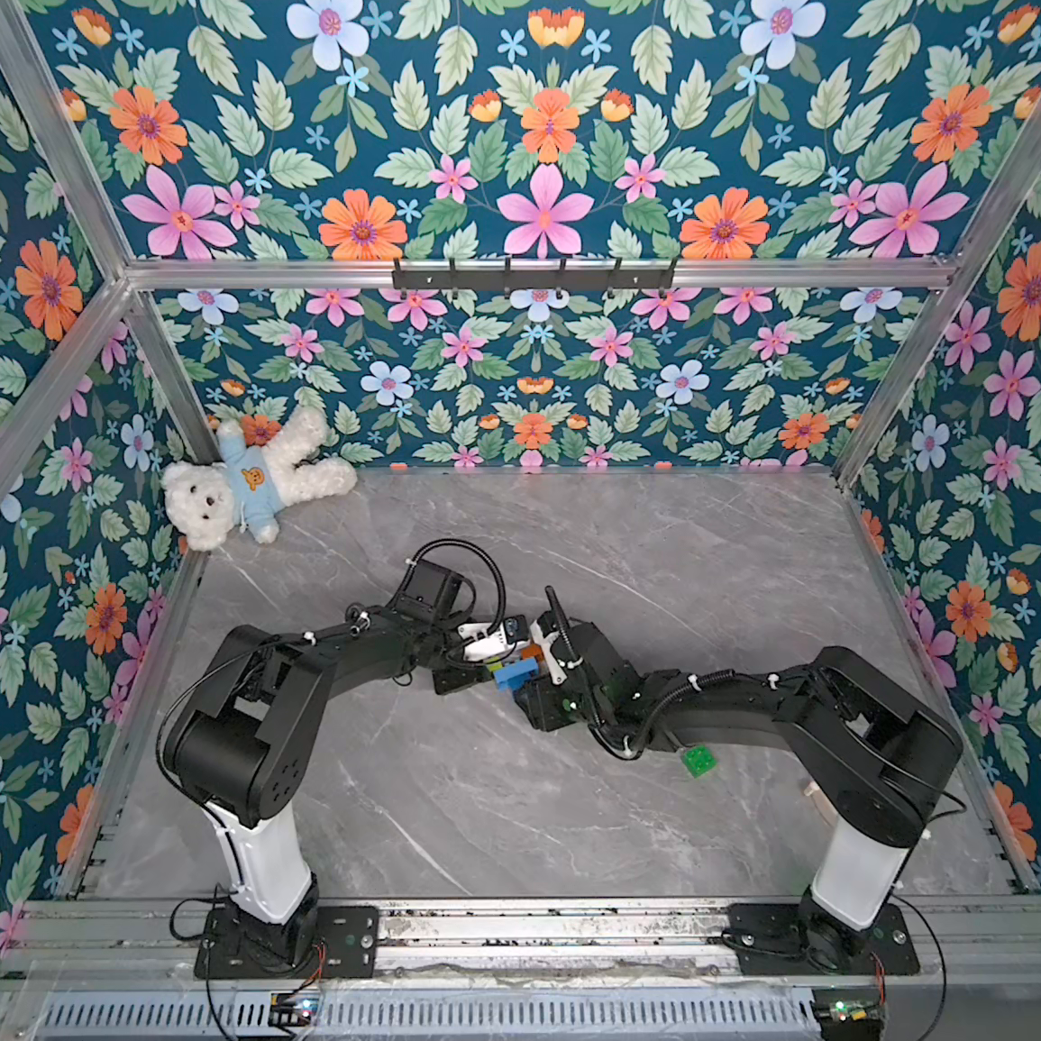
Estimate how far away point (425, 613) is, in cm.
78.0
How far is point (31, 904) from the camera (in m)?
0.788
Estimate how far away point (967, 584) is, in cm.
96.4
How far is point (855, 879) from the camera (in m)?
0.590
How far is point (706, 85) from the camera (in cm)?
77.7
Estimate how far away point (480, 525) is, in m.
1.145
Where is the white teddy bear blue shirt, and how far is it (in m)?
(245, 490), 1.096 m
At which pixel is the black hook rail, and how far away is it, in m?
(618, 278), 0.930 m
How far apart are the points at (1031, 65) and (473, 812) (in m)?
1.119
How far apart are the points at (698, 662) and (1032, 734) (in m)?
0.418
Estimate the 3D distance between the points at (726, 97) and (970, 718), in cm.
90.2
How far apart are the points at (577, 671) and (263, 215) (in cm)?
73.1
